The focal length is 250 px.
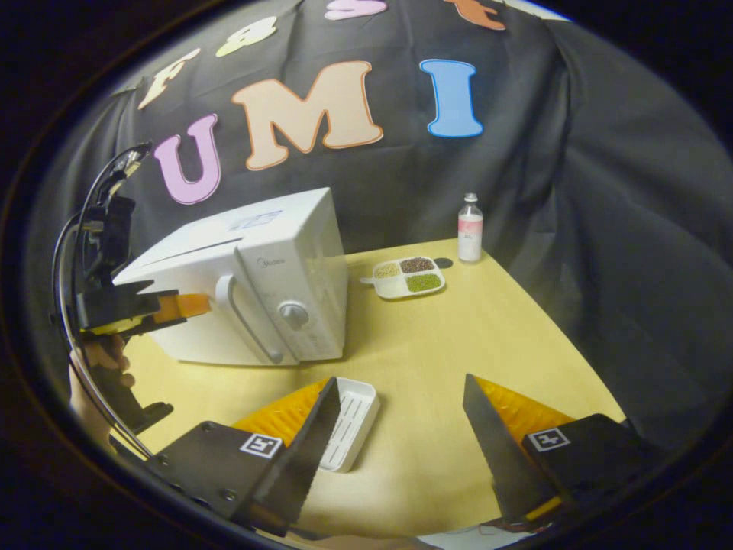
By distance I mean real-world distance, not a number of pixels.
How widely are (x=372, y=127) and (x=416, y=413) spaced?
2.164ft

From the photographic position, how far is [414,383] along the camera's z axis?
31.9 centimetres

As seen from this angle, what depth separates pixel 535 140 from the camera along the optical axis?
1.636 feet

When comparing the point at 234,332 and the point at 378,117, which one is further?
the point at 378,117

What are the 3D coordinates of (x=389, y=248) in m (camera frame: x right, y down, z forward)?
(0.065, -0.087, 0.707)

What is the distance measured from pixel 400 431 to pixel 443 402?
75 mm

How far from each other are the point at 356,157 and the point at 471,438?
0.67 metres

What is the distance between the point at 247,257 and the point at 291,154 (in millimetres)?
409

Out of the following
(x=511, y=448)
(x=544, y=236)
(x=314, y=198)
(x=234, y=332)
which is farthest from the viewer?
(x=544, y=236)

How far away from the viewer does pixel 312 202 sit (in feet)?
1.27

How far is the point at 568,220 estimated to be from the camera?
601 millimetres

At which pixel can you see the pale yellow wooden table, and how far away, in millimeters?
[473,343], 358 millimeters

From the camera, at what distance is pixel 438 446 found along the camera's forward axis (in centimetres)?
22.0

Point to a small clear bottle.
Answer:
(470, 229)

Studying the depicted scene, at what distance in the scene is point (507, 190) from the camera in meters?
0.60

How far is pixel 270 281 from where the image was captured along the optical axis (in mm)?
286

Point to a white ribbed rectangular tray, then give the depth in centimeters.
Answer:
(350,424), 27.4 centimeters

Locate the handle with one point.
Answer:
[244,320]

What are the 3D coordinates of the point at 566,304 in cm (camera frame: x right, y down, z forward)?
(75.8, 12.4, 70.2)

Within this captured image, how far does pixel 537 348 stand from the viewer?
308mm

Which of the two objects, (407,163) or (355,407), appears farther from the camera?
(407,163)
